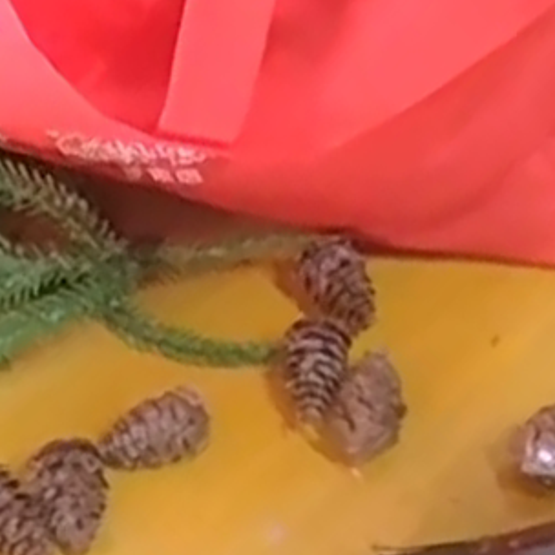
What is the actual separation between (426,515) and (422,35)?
0.149 m

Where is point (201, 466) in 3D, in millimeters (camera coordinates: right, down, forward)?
(-25, 61, 404)

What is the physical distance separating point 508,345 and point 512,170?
60 millimetres

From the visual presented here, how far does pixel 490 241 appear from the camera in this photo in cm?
44.0

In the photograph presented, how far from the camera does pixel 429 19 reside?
35.1 cm

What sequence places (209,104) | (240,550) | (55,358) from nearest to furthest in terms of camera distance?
1. (209,104)
2. (240,550)
3. (55,358)

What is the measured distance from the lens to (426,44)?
1.163 ft

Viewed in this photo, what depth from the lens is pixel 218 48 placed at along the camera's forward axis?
31.6 cm

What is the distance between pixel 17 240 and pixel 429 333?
0.466 ft

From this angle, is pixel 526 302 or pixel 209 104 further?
pixel 526 302

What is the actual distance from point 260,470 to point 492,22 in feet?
0.517

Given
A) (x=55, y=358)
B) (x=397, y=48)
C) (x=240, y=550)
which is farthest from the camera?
(x=55, y=358)

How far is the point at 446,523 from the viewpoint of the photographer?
0.392 m

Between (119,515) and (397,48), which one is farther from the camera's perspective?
(119,515)

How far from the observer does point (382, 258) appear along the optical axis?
1.461 feet

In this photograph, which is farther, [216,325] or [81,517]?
[216,325]

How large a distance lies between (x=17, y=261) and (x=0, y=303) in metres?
0.016

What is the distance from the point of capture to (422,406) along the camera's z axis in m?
0.413

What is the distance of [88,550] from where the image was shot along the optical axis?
38.3 cm

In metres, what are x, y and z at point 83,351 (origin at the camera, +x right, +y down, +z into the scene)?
(-0.068, 0.026, 0.433)

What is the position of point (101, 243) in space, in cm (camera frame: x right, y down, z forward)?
(-5.6, -1.1, 39.7)

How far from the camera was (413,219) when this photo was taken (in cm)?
42.7

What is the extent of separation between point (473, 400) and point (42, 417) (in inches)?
5.68
